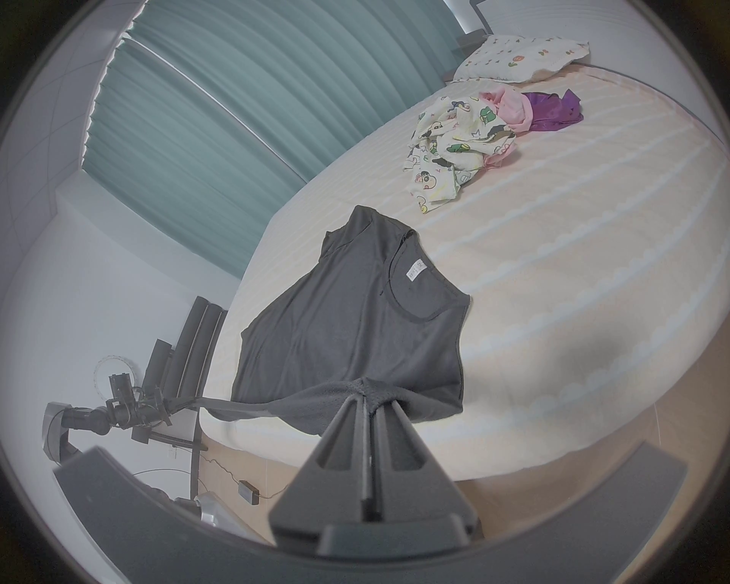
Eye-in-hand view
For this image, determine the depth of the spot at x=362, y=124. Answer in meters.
About 1.211m.

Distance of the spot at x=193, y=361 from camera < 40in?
No.

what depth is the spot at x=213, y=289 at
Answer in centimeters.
About 208.8cm.

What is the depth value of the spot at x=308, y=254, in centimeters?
About 57.3cm.

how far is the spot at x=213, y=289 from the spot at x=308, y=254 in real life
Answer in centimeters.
About 229.2cm.

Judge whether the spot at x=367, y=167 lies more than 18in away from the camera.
Yes.

